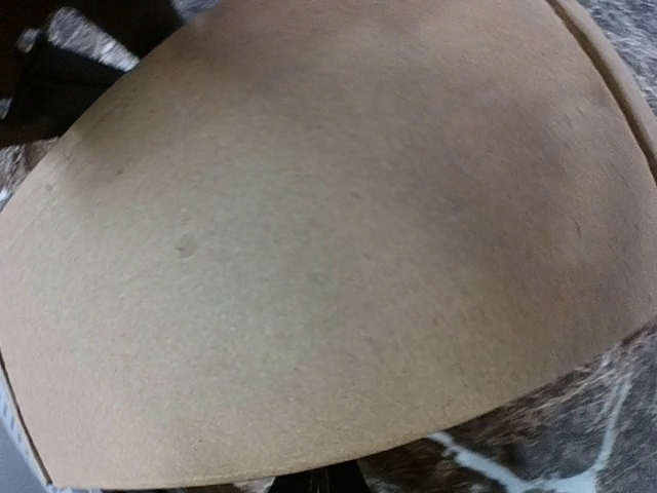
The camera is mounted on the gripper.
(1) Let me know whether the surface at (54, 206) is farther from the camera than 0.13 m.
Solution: nope
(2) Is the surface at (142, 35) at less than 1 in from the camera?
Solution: nope
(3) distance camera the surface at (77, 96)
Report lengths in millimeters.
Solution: I'd estimate 77 mm.
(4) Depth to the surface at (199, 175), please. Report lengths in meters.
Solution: Approximately 0.056 m.
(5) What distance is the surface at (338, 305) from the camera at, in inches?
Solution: It's roughly 2.0 in from the lens.
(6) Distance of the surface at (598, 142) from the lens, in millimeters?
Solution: Roughly 45 mm.
